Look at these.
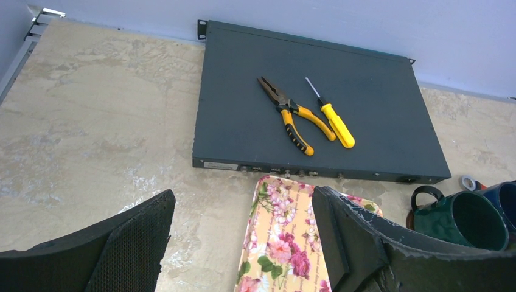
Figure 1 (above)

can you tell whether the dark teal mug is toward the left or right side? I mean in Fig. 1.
Right
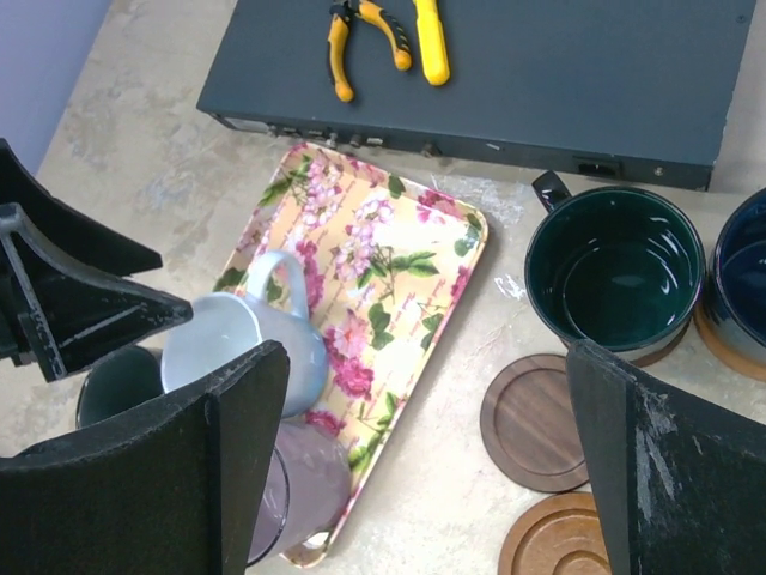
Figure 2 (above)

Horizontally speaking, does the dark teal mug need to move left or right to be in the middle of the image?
Right
